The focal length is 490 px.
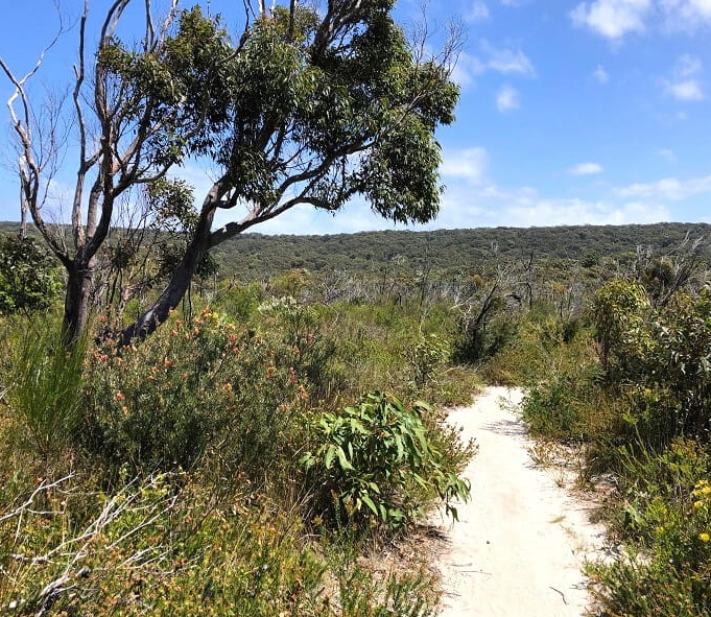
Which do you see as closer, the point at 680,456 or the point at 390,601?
the point at 390,601

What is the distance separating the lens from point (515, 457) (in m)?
5.74

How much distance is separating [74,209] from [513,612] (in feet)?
25.2

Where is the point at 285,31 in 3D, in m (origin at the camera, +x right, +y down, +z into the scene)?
(-1.23, -4.85, 8.46)

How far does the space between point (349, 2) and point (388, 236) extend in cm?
6224

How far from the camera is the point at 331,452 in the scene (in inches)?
133

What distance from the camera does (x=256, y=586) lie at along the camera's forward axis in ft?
8.28

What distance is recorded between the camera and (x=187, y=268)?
8671 mm

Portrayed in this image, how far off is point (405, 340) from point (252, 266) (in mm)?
38005

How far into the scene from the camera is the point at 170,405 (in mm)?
3400

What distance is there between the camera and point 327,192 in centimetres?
910

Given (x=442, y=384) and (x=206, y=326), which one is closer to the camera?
(x=206, y=326)

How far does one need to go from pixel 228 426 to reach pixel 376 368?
4421 millimetres

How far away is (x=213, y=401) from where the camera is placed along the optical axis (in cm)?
347

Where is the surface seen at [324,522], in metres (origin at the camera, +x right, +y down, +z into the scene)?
(-0.22, 1.53, 3.51)

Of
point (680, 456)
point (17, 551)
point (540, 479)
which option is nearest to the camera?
point (17, 551)

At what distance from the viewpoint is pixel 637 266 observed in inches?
491

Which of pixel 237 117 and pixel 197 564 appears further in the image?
pixel 237 117

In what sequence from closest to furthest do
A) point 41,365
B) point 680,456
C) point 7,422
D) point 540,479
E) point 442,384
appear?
point 41,365
point 7,422
point 680,456
point 540,479
point 442,384

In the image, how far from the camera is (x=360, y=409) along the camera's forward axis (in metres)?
3.71

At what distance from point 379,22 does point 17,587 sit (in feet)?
31.8

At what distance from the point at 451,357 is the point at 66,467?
8718 millimetres

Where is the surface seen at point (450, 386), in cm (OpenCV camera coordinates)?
(160, 132, 823)
